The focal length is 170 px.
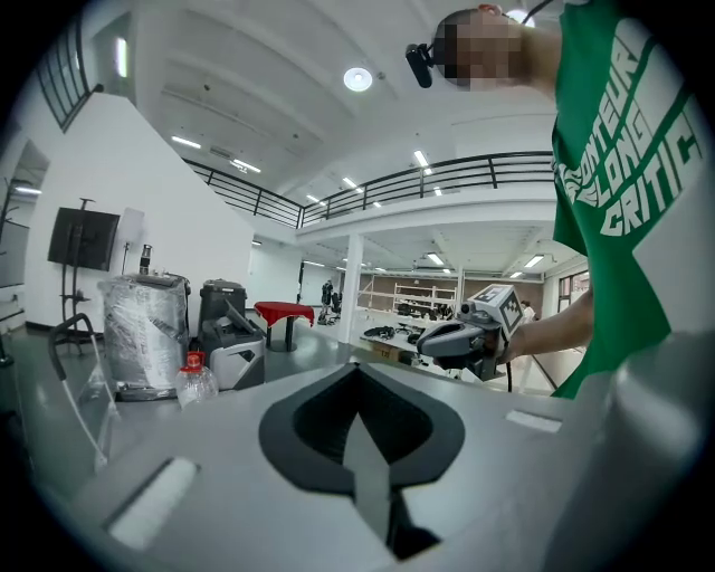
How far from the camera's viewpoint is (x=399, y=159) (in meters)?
4.706

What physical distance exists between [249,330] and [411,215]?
2743mm

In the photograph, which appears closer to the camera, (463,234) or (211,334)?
(211,334)

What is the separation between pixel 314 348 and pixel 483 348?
307.6cm

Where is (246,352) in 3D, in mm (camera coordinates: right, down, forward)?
(-933, 609, 1217)

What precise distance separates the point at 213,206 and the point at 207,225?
323mm

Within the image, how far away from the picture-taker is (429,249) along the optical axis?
458.7 cm

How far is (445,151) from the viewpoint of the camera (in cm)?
390.1

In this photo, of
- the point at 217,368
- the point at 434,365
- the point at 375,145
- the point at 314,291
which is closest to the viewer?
the point at 217,368

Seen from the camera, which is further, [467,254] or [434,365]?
[467,254]

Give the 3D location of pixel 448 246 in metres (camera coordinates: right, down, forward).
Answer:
(2.299, -0.863, 3.871)

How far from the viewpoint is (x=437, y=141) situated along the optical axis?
3.654m

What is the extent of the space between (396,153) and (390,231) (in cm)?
347.2

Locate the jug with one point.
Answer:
[197,380]

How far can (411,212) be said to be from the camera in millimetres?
2629

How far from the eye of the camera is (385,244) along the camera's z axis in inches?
190.78

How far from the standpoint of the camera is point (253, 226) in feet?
12.514

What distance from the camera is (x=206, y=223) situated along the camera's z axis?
1.978 meters
